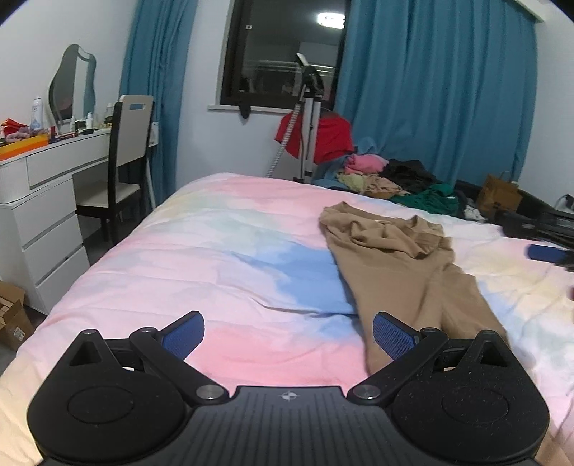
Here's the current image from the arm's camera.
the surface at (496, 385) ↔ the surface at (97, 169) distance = 170 cm
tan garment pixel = (405, 265)
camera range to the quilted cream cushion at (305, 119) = not visible
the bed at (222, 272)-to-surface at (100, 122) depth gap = 83 cm
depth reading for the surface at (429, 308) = 32 cm
